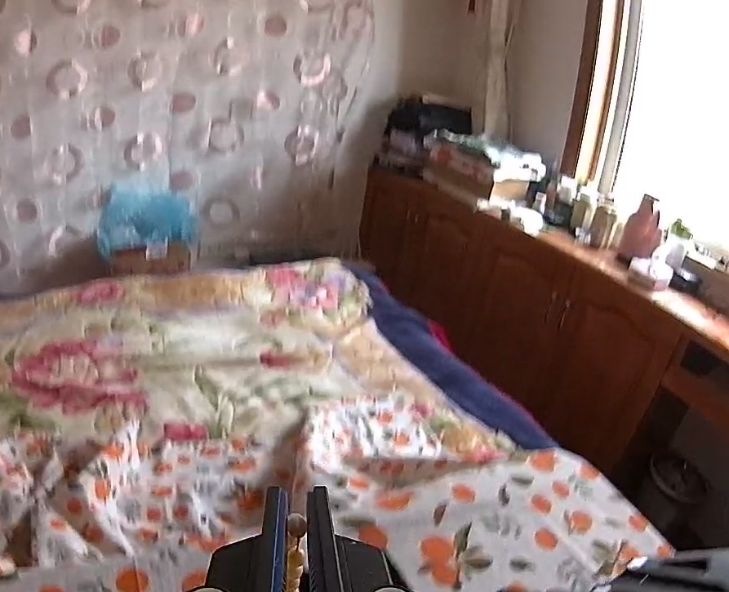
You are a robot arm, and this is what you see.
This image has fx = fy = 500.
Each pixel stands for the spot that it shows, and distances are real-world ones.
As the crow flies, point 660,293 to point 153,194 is 1.77m.
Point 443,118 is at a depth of 2.03m.
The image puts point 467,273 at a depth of 1.80m.
